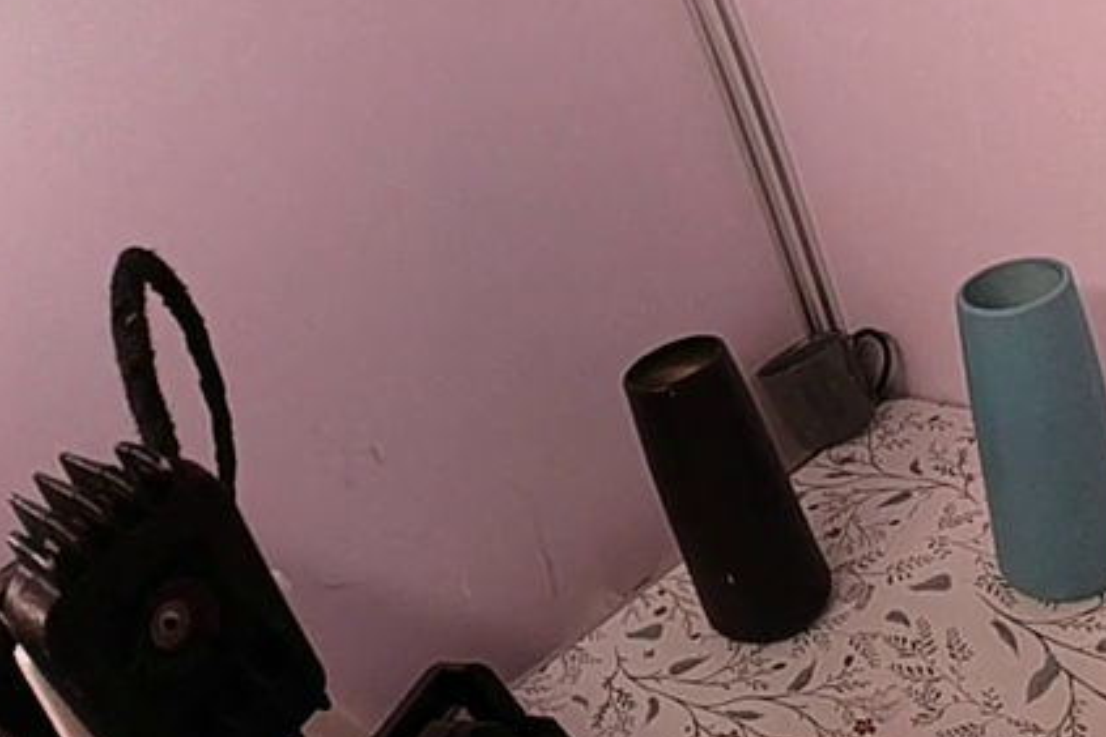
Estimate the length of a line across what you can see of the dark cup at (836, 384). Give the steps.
Real span ≈ 9.9 cm
Opposite edges: (814, 338), (860, 432)
Span in pixels = √((860 - 814)² + (432 - 338)²) = 105 px
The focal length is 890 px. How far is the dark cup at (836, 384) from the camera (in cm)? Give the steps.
Distance = focal length · real span / span in pixels = 890 · 9.9 / 105 = 83.9 cm
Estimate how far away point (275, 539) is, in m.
0.623
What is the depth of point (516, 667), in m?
0.758
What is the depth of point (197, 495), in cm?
10.5
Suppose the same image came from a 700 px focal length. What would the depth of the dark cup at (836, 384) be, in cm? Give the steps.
Distance = focal length · real span / span in pixels = 700 · 9.9 / 105 = 66.0 cm
